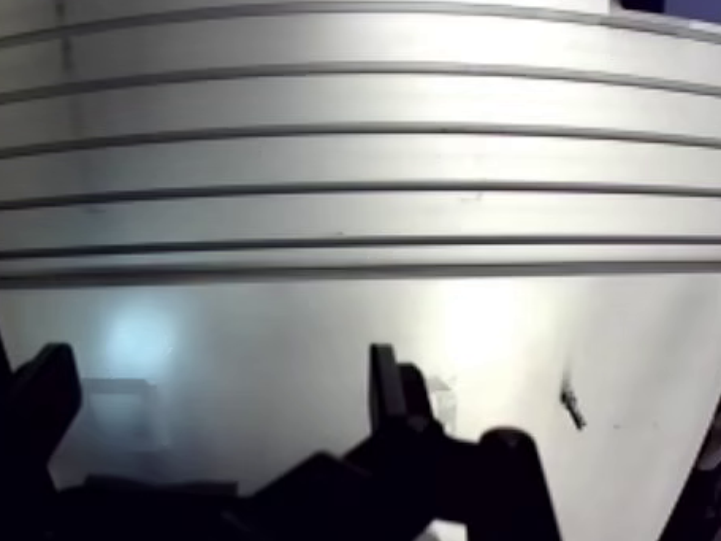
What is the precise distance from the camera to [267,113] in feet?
1.555

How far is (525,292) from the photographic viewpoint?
0.548 metres

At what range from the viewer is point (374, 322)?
0.548 meters

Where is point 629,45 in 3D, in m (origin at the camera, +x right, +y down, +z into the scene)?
(0.234, -0.194, 0.461)

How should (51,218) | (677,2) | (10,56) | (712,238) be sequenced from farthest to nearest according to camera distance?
1. (712,238)
2. (51,218)
3. (10,56)
4. (677,2)

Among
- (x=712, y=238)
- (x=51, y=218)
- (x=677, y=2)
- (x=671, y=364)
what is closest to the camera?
(x=677, y=2)

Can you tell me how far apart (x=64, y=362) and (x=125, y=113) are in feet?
1.197

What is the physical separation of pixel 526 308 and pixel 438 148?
17.5cm

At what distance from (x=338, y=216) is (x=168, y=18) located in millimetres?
220

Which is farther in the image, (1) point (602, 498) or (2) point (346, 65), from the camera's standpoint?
(1) point (602, 498)

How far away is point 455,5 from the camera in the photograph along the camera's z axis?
45.0cm

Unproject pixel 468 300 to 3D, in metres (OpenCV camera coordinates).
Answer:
(0.098, 0.027, 0.547)

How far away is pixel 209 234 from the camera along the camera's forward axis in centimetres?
51.6

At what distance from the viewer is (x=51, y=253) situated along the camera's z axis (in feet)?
1.689

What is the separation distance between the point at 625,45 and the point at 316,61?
0.264 metres

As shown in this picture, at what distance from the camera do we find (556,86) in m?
0.476

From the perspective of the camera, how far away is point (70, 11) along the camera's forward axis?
423 mm

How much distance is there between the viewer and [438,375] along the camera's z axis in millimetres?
580

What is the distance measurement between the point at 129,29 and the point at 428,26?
0.239 m

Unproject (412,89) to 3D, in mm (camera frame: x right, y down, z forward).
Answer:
(43, -145, 473)

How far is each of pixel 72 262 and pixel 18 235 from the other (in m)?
0.060

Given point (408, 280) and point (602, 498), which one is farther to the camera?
point (602, 498)

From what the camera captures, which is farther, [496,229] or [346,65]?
[496,229]
